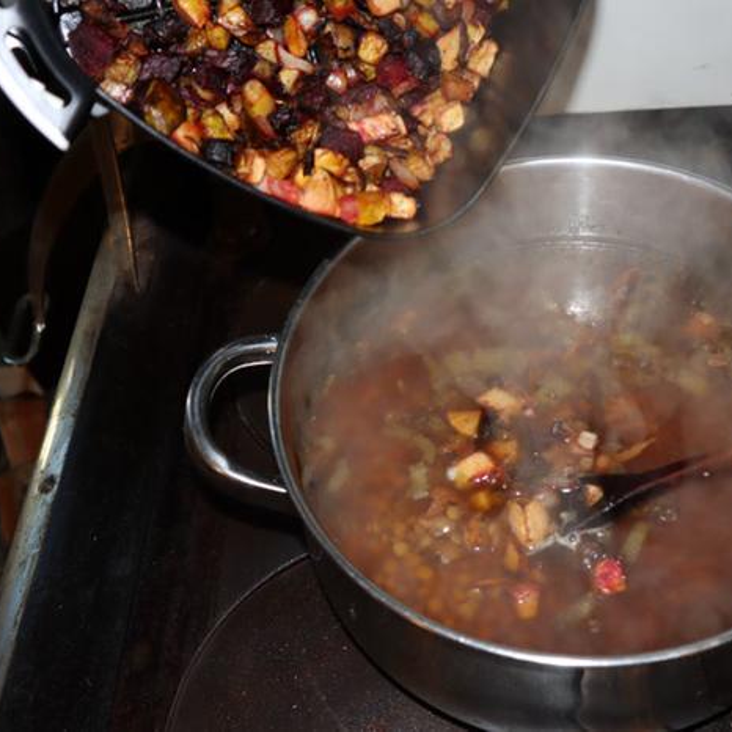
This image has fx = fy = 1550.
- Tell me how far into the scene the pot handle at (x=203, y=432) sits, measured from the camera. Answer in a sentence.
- The pot handle at (x=203, y=432) is at a depth of 65.3 centimetres.
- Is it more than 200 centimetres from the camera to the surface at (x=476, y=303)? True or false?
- False
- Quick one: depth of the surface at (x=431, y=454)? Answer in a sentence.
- The distance between the camera and the surface at (x=431, y=454) comes out to 74.5 centimetres.
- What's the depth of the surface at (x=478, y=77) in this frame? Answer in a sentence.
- The camera depth at the surface at (x=478, y=77) is 71.2 centimetres.
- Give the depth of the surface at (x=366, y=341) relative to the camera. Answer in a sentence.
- The camera depth at the surface at (x=366, y=341) is 79.3 centimetres.
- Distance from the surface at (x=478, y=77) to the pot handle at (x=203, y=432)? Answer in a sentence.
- From the pot handle at (x=203, y=432) to the surface at (x=478, y=77) it is 20.7 centimetres.
